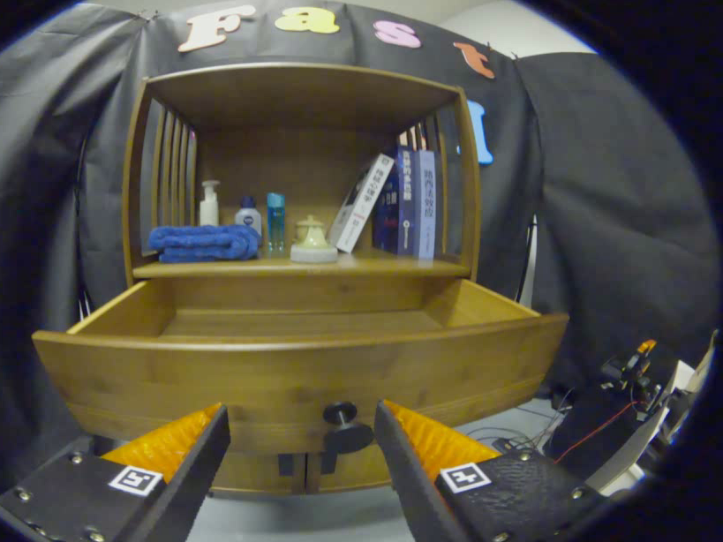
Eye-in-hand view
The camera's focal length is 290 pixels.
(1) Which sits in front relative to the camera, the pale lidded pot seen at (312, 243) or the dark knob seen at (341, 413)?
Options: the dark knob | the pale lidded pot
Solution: the dark knob
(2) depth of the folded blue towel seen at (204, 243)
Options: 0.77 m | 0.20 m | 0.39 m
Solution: 0.39 m
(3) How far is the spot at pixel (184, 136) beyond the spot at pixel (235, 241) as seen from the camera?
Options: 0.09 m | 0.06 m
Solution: 0.09 m
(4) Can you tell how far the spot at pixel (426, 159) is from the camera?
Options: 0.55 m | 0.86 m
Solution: 0.55 m
